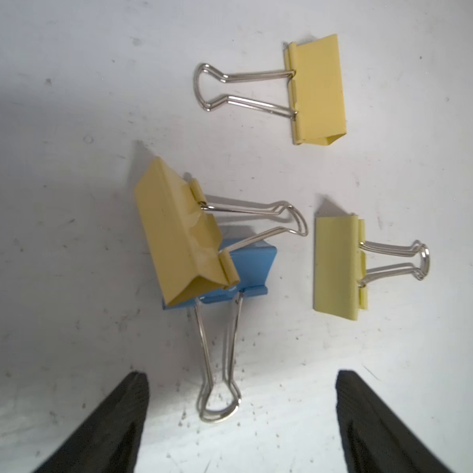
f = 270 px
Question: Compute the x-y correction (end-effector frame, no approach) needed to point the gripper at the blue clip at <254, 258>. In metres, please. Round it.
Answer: right 0.01, up 0.02

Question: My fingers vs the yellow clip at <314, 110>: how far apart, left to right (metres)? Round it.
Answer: right 0.04

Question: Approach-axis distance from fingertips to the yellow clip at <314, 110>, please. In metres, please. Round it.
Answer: 0.09

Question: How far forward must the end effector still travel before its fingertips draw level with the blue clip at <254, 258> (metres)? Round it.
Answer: 0.04

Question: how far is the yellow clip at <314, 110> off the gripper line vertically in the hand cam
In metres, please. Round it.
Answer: up 0.08

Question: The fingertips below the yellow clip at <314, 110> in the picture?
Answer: yes

